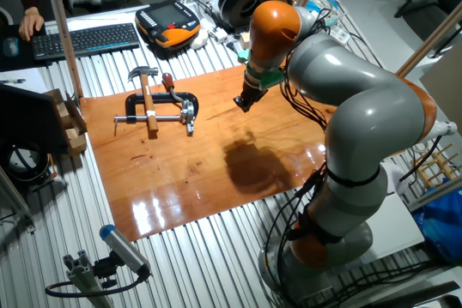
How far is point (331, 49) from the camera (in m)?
0.842
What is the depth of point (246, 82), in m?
1.206
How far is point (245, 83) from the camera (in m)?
1.213
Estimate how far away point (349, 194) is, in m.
0.830
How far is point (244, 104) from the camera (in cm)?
129.6
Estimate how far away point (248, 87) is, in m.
1.203
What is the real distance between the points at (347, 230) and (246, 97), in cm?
53.3
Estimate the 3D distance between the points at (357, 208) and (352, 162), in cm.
15.5
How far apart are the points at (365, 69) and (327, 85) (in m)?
0.079
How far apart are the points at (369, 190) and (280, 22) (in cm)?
44.4
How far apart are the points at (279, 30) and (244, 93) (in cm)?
30.8
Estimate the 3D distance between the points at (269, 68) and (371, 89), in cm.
35.3
